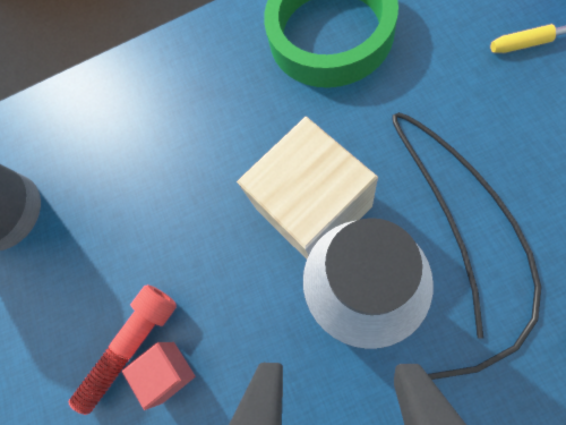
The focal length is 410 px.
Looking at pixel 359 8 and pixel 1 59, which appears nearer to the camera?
pixel 359 8

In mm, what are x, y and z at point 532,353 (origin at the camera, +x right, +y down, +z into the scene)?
(145, 82, 236)

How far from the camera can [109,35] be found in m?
1.334

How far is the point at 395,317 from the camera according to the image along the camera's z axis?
0.145 m

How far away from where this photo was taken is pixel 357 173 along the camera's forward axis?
22.4 centimetres

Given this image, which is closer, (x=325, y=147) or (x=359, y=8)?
(x=325, y=147)

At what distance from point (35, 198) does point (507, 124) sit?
346mm

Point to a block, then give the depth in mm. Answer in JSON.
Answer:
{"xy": [309, 186], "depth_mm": 226}

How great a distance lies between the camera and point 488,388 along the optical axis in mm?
235

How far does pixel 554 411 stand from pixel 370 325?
16.0 centimetres

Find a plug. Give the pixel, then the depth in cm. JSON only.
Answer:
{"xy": [528, 39], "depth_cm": 28.3}

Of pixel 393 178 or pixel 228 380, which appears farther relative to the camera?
pixel 393 178

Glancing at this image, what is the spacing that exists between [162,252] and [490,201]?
8.84 inches

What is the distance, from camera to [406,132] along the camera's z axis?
0.942ft

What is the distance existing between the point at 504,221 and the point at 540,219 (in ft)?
0.071

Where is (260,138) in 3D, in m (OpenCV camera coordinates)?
(-0.016, -0.055, 0.303)

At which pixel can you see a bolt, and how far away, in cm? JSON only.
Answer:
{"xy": [122, 347], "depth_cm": 25.3}

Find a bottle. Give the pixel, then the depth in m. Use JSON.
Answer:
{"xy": [368, 283], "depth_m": 0.126}

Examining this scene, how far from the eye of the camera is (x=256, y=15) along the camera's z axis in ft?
1.103

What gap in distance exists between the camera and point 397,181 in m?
0.278

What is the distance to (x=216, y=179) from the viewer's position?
0.298m
